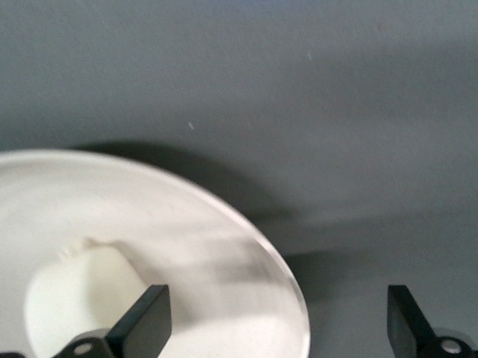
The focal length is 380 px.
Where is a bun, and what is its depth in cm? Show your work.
Location: (77, 296)
Edge pixels: (25, 320), (133, 267)
Apparent size = sqrt((133 - 25)**2 + (320 - 267)**2) = 120 px
True size ~ 6.0 cm
Distance = focal length * true size / apparent size = 380 * 6.0 / 120 = 19.0 cm
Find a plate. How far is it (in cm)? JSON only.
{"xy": [208, 253], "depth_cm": 18.4}
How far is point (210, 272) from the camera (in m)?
0.189
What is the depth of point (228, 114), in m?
0.164
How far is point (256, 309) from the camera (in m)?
0.195
